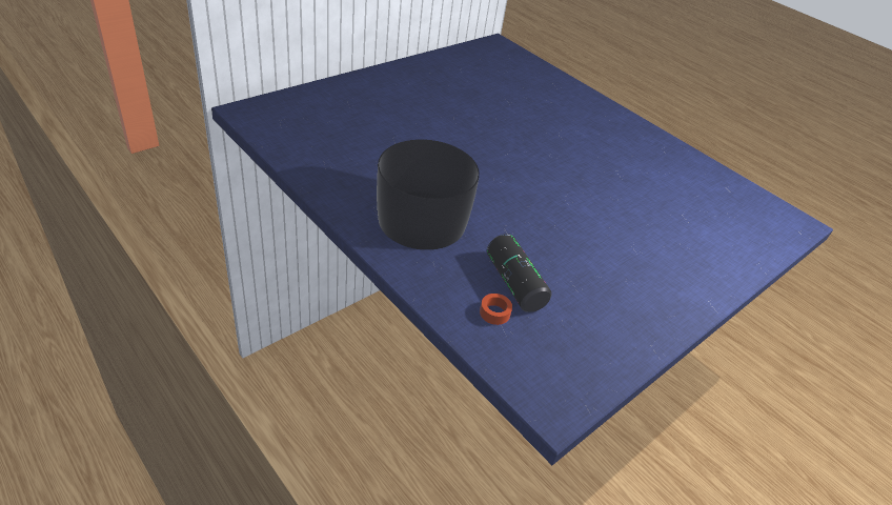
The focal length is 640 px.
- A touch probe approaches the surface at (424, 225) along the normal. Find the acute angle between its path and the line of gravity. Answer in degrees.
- ~87°
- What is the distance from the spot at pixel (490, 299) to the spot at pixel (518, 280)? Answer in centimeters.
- ~5.1cm
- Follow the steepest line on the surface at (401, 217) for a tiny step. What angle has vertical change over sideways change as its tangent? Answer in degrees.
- ~88°
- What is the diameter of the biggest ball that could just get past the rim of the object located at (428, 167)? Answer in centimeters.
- ~16.3cm
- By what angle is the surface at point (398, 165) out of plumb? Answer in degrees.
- ~2°
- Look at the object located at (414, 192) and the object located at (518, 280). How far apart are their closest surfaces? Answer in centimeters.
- ~5.7cm
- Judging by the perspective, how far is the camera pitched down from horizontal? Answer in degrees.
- ~42°
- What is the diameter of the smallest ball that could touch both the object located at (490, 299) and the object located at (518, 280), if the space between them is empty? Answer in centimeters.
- ~1.0cm
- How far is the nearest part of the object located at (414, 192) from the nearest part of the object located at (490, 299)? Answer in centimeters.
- ~13.3cm
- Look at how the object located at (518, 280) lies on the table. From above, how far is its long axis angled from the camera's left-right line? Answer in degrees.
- ~68°
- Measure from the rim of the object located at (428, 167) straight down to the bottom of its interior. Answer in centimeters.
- ~10.9cm
